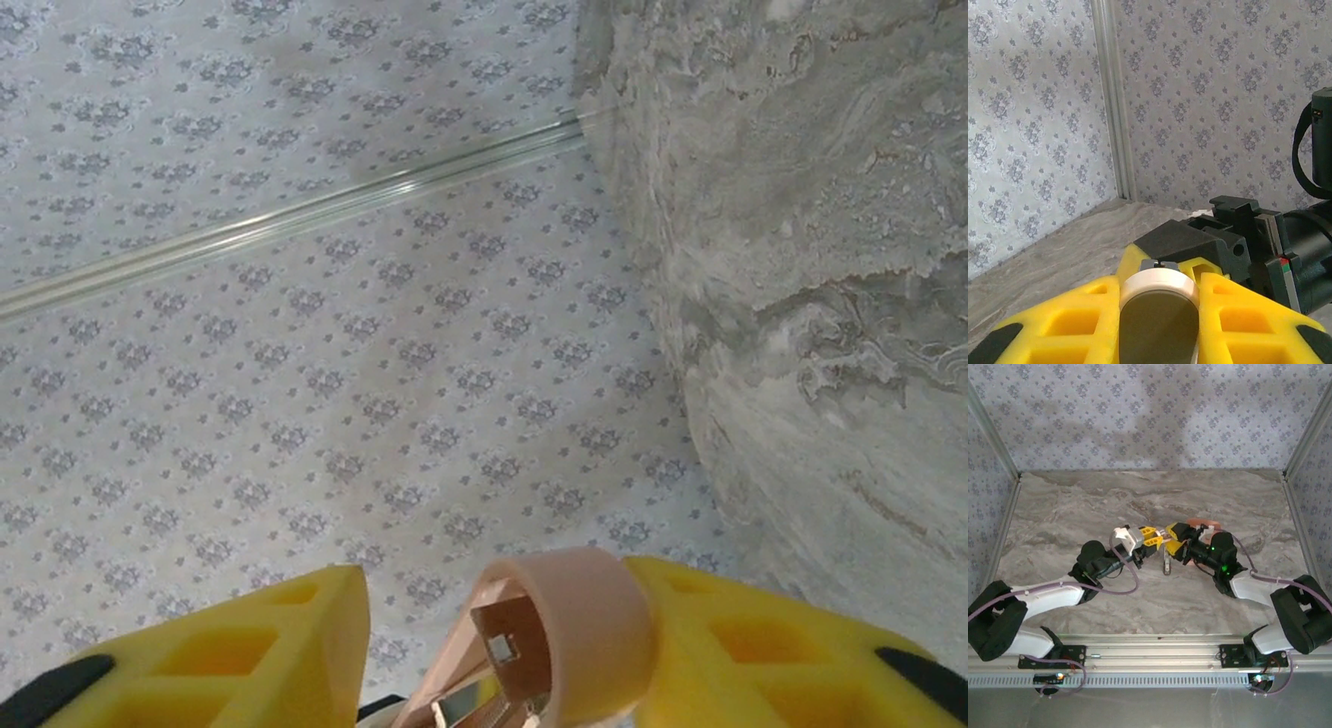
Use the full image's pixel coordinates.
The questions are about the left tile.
### Along the viewing direction, how far away is the stapler at 558,625? Use a full sentence.
The image puts the stapler at 558,625 at a depth of 2.7 in.

### Would pixel 147,302 be more than 50 in from the camera in this shot? Return a boolean.
False

### I need to know: is pixel 570,647 nearer the camera than pixel 336,245 is? Return a boolean.
True

### How far off is pixel 86,525 from the stapler at 558,625? Use a full sentence.
The 3D distance between the stapler at 558,625 and pixel 86,525 comes to 36.0 in.

### Depth of pixel 660,295 from the viewer? Use a full sentence.
The camera depth at pixel 660,295 is 24.7 in.

### Let me know the depth of pixel 939,294. Use a full sentence.
Pixel 939,294 is at a depth of 9.3 in.

### Is pixel 217,483 less than 20 in out from the lens? Return a boolean.
False

